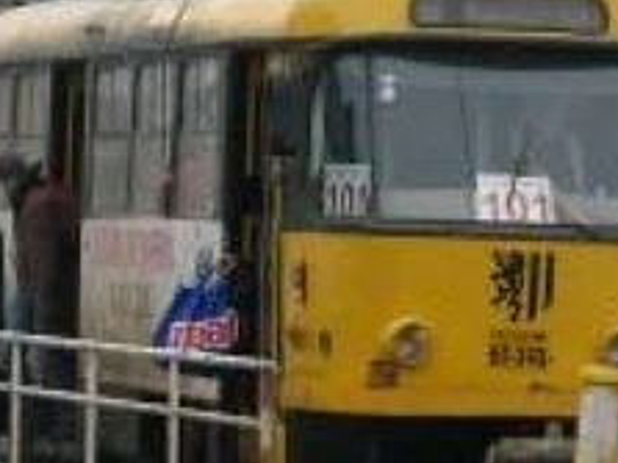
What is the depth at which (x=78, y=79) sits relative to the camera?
26919 mm

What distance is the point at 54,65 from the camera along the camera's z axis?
27.3m

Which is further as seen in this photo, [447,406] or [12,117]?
[12,117]

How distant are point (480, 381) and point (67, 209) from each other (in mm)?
4995

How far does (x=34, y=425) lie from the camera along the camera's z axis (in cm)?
2531

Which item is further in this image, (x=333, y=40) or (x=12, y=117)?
(x=12, y=117)

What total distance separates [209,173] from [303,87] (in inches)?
55.6

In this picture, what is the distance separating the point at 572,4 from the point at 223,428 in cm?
304

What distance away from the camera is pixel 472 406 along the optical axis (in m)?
22.4

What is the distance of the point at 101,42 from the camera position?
86.0 ft

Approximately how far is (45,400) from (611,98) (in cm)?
396

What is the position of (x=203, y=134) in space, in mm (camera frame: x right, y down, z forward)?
(-614, -566, 23968)

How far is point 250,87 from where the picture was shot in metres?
23.3

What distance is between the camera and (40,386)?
2485 centimetres

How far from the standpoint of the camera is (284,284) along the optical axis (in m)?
22.6

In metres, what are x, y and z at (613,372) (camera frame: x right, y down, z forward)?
(1.42, 0.66, 19.15)

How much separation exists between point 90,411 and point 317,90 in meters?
2.15

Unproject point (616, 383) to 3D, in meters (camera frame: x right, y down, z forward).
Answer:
(1.42, 0.70, 18.95)

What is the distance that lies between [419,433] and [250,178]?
1.80 meters

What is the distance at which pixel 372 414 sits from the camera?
22.2 meters
